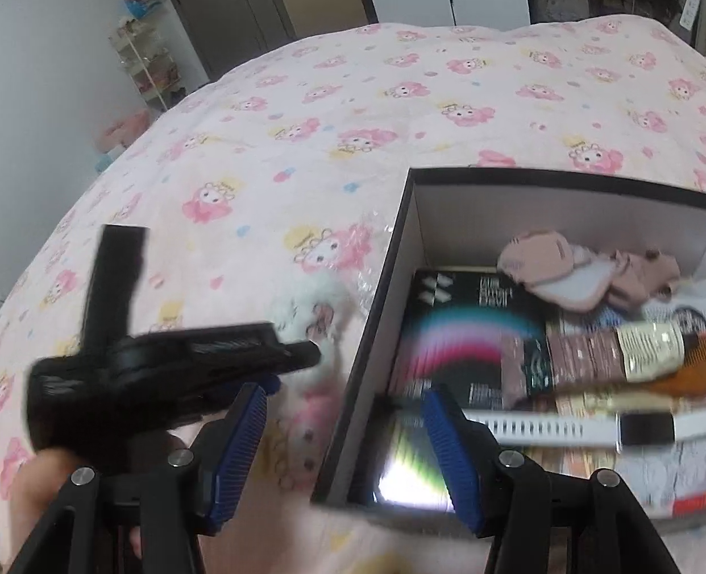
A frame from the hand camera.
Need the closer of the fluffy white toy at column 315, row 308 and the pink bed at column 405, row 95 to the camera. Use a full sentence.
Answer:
Out of the fluffy white toy at column 315, row 308 and the pink bed at column 405, row 95, closest to the camera is the fluffy white toy.
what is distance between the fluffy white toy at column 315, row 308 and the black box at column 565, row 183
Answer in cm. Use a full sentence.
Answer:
Between the fluffy white toy at column 315, row 308 and the black box at column 565, row 183, the distance is 22.4 centimeters.
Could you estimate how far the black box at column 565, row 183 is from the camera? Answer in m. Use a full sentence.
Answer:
Measured from the camera, the black box at column 565, row 183 is 0.227 meters away.
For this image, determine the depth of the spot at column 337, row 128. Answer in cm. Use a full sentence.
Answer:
The distance between the lens and the spot at column 337, row 128 is 52.9 centimeters.
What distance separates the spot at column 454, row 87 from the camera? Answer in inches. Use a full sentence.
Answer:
Seen from the camera, the spot at column 454, row 87 lies at a depth of 21.3 inches.
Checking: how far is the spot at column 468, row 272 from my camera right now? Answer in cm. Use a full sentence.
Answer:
The camera sees the spot at column 468, row 272 at a depth of 26.4 centimeters.
